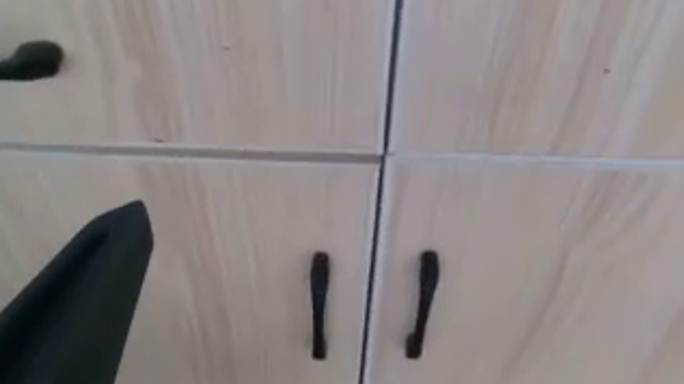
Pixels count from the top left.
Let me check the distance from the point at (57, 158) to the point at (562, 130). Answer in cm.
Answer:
28.7
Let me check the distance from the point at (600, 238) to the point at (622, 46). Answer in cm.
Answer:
17.4
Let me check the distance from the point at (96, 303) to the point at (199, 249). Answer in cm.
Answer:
39.7
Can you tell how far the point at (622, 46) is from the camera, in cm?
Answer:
34.7
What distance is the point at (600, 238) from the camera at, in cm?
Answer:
48.1
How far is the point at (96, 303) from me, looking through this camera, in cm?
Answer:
9.8
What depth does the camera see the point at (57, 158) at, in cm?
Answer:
41.7
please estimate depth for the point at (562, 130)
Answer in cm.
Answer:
39.5
